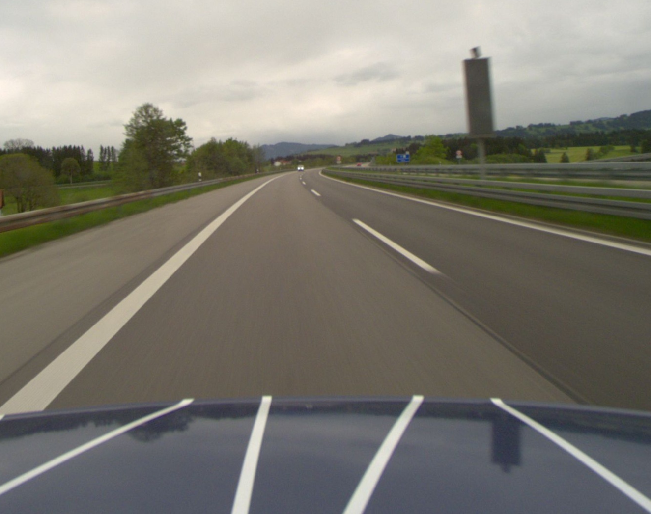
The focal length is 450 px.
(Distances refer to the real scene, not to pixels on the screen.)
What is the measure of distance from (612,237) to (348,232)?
17.4ft

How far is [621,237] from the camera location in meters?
9.28

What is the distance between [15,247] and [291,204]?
12.5m

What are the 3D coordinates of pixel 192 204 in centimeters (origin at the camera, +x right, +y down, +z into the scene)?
(-616, -234, 1994)

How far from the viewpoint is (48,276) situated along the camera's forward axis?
22.7 ft

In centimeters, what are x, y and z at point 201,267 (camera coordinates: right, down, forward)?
(-214, 17, 755)

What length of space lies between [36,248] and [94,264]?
8.17 feet

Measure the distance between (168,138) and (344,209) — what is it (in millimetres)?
26466

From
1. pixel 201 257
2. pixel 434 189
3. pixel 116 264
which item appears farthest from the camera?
pixel 434 189

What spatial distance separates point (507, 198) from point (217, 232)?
867 cm

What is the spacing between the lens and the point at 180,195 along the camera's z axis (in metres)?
23.4

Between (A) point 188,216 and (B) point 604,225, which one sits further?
(A) point 188,216

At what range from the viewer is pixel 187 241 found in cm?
998

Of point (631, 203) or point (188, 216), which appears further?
point (188, 216)

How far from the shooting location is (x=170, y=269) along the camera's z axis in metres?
7.36

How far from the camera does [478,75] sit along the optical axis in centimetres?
1794

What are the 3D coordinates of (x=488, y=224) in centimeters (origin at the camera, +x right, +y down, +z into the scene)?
(430, -95, 1277)

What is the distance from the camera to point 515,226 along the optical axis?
1253 centimetres

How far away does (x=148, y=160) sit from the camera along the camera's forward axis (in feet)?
125

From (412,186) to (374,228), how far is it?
39.4ft

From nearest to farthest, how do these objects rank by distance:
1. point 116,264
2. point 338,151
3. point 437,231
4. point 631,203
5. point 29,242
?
point 116,264 < point 29,242 < point 631,203 < point 437,231 < point 338,151

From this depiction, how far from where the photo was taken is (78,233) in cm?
1101

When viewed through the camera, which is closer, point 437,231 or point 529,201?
point 437,231
